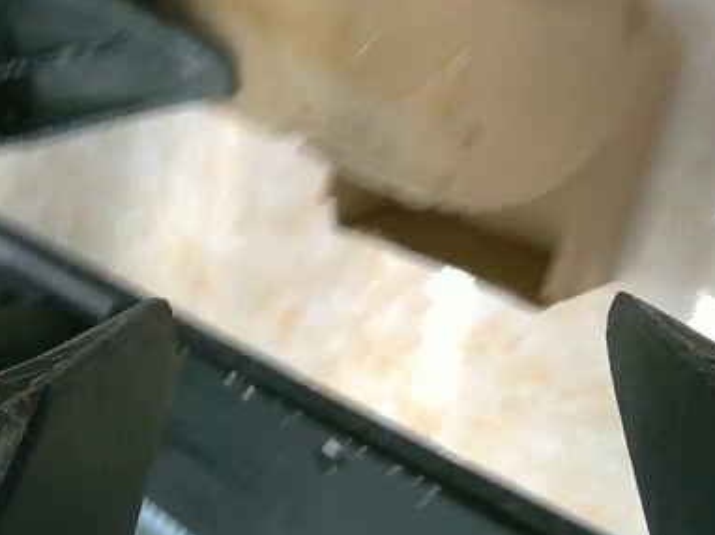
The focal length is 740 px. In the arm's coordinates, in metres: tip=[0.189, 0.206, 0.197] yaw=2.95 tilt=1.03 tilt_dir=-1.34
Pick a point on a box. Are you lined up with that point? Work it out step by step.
Box: at (450, 115)
Where the gripper would land if lowered straight down: (653, 270)
Error right in the image ≈ -0.007 m
Error up in the image ≈ 0.045 m
Image right, in the arm's axes = (cos(yaw), sin(yaw)) = (cos(2.95), sin(2.95)) = (-0.982, 0.190)
Image up, in the arm's axes = (-sin(yaw), cos(yaw)) = (-0.190, -0.982)
Move = error right · image right + error up · image up = -0.007 · (-0.982, 0.190) + 0.045 · (-0.190, -0.982) = (-0.002, -0.046) m
New position = tip + move = (0.189, 0.206) + (-0.002, -0.046) = (0.187, 0.160) m
Length of the move = √((-0.002)² + (-0.046)²) = 0.046 m
Lined up (within 0.02 m)? 0.046 ≥ 0.02, so no
